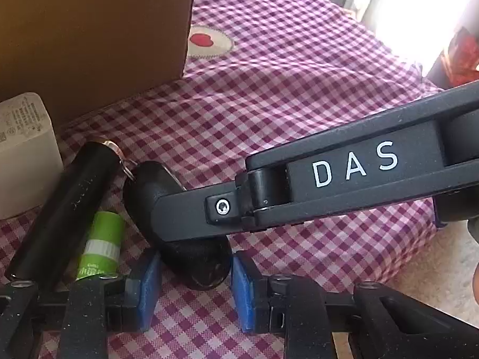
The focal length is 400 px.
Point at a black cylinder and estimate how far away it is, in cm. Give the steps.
Pixel: (59, 228)
Endpoints: (44, 203), (89, 228)
Size in pixels = √((89 − 44)² + (228 − 203)²) = 51 px
Real size ≈ 2.1 cm
Depth = focal length × real size ÷ size in pixels = 400 × 2.1 ÷ 51 = 16.5 cm
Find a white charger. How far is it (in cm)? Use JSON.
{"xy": [6, 148], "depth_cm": 14.1}
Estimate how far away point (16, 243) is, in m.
0.162
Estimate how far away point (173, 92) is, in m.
0.230
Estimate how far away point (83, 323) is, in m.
0.078
